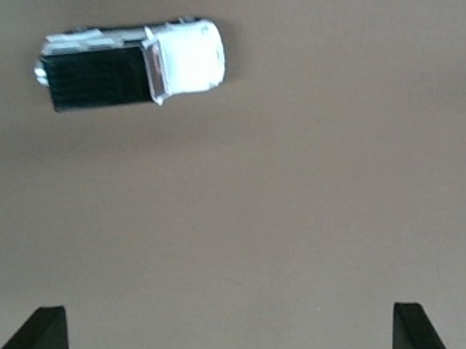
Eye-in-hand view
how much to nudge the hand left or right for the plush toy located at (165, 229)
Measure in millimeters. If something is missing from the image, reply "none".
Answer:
none
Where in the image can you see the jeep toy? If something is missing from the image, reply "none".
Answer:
(132, 64)
